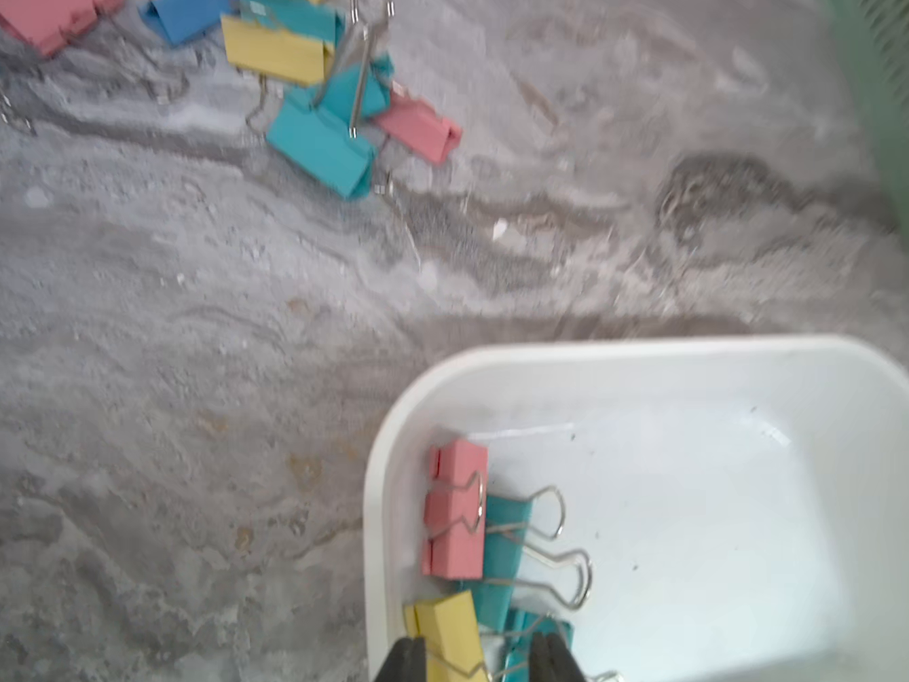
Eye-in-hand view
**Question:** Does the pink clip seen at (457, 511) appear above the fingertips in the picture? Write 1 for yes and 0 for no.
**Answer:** 1

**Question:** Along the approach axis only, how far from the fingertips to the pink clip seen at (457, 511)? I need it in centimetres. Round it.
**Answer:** 7 centimetres

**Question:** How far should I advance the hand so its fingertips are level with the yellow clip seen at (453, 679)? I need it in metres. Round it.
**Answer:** 0.04 metres

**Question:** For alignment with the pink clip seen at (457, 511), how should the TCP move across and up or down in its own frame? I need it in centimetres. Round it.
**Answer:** 1 centimetre left and 3 centimetres down

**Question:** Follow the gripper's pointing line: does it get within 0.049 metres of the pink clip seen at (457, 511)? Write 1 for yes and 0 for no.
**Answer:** 1

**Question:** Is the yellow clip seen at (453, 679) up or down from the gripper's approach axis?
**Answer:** down

